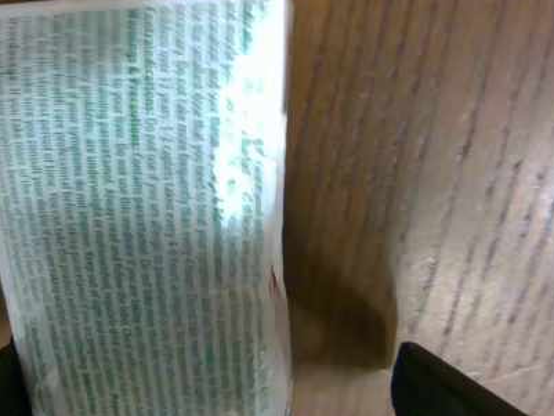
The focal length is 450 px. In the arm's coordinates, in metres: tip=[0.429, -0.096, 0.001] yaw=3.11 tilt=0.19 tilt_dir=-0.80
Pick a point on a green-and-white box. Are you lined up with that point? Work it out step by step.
Green-and-white box: pixel (145, 216)
Spot straight below the gripper: (214, 378)
Gap right in the image ~ -0.009 m
Gap up in the image ~ 0.040 m
Image right, in the arm's axes = (cos(yaw), sin(yaw)) = (cos(3.11), sin(3.11)) = (-1.000, 0.032)
Image up, in the arm's axes = (-sin(yaw), cos(yaw)) = (-0.032, -1.000)
Move = gap right * image right + gap up * image up = -0.009 * (-1.000, 0.032) + 0.040 * (-0.032, -1.000) = (0.008, -0.040) m
Target = tip + move = (0.429, -0.096) + (0.008, -0.040) = (0.437, -0.136) m
Distance to move = sqrt(0.008**2 + (-0.040)**2) = 0.041 m
Lined up (within 0.02 m)? 0.041 >= 0.02, so no
